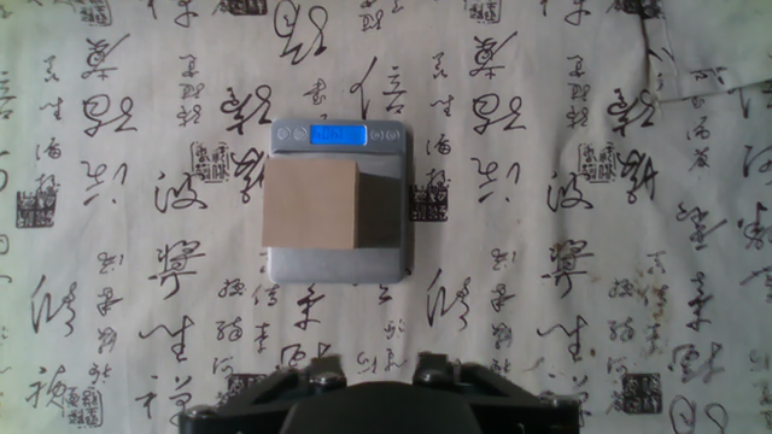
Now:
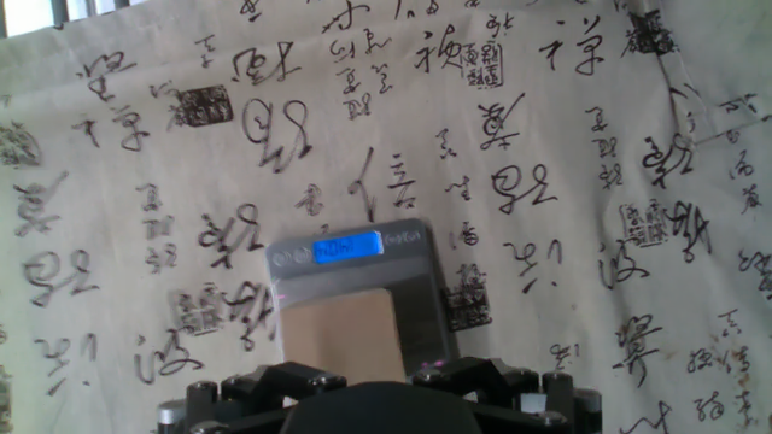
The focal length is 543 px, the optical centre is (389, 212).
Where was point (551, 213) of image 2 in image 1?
[518, 140]
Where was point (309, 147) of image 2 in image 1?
[324, 48]
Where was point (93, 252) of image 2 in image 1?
[137, 101]
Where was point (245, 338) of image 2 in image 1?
[244, 192]
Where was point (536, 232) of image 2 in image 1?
[501, 153]
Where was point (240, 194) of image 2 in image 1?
[261, 76]
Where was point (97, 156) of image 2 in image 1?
[154, 25]
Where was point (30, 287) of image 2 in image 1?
[85, 120]
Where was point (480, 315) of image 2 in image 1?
[439, 213]
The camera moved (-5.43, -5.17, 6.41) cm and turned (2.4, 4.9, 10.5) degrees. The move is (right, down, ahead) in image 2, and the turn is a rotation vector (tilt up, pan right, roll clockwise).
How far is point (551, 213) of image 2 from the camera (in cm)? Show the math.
Same point in image 1: (518, 140)
Lens distortion: small
With the camera's turn undone = (518, 140) rotated by (-2.4, -4.9, -10.5) degrees = (457, 146)
Disparity in x = 457 − 551 = -94 px
Pixels from centre = 457 − 389 = 68 px
Depth = (focal length × move right − pixels from centre × move ahead) ÷ disparity = (543 × (-5.43) − 68 × 6.41) ÷ (-94) = (-2948.49 − 435.88) ÷ (-94) = -3384.37 ÷ (-94) = 36.0 cm
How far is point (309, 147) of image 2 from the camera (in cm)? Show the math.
Same point in image 1: (324, 48)
Lens distortion: small
With the camera's turn undone = (324, 48) rotated by (-2.4, -4.9, -10.5) degrees = (250, 89)
Disparity in x = 250 − 309 = -59 px
Pixels from centre = 250 − 389 = -139 px
Depth = (focal length × move right − pixels from centre × move ahead) ÷ disparity = (543 × (-5.43) − (-139) × 6.41) ÷ (-59) = (-2948.49 − (-890.99)) ÷ (-59) = -2057.5 ÷ (-59) = 34.9 cm
